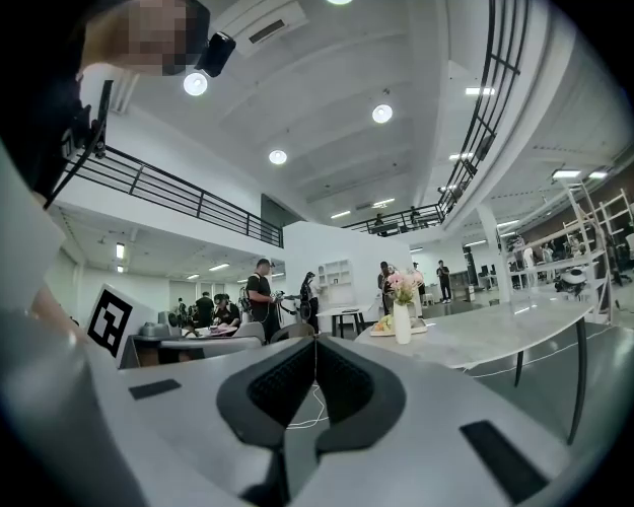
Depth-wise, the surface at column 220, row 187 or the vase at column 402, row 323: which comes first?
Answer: the vase at column 402, row 323
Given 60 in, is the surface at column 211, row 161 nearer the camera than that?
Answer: nope
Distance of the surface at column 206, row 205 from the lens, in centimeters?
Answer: 332.5 cm
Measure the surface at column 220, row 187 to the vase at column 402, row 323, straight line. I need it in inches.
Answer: 204.0 in
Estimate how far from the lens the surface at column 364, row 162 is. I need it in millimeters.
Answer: 5406 mm
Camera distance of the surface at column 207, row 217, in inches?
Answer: 132.3 in
